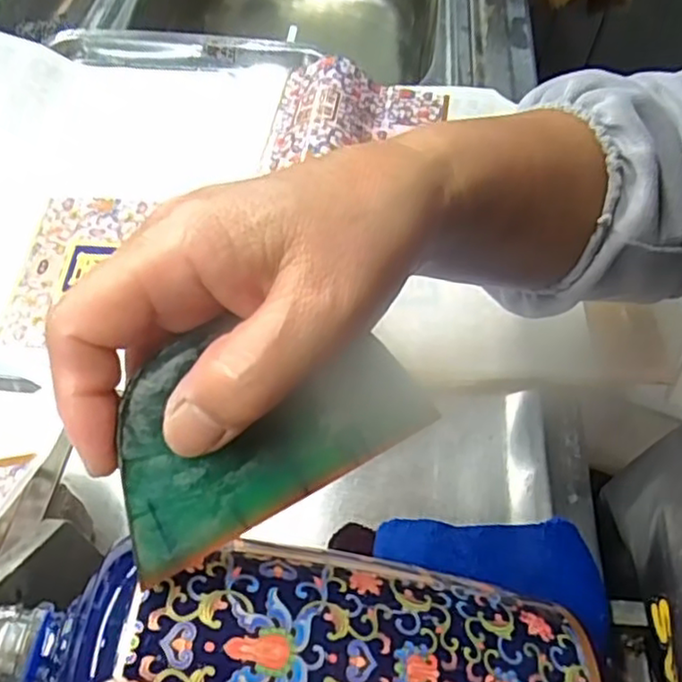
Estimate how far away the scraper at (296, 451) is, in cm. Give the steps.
Endpoints: (137, 570), (429, 398)
Real size ≈ 9.9 cm
Apparent size = √((429 − 137)² + (570 − 398)²) = 339 px
Focal length ≈ 680 px
Distance = focal length × real size / apparent size = 680 × 9.9 / 339 = 19.9 cm
